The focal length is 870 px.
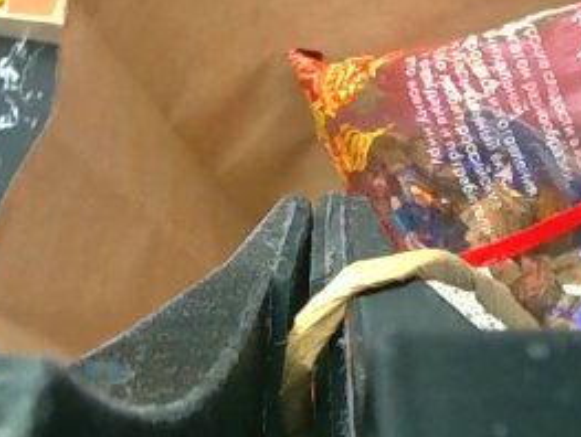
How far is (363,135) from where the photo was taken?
1.187ft

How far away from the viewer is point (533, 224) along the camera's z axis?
337mm

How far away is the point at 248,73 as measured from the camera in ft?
1.225

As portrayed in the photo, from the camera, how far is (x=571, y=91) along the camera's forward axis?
0.324 m

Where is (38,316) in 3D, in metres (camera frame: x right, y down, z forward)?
(-0.076, 0.029, 0.276)

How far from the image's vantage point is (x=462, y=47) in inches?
13.46

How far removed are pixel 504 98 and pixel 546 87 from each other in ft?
0.056

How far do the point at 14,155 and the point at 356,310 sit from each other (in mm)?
633

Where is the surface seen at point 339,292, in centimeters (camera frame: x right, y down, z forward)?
(0.6, 0.8, 9.9)

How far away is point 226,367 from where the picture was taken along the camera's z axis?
76 millimetres

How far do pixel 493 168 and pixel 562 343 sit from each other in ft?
1.036

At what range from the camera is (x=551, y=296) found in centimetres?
33.4

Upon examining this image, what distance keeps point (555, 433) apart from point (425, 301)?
0.201 ft

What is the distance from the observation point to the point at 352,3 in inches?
14.49

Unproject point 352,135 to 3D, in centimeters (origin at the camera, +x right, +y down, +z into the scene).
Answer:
(2.6, -3.5, 36.4)

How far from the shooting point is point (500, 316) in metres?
0.094
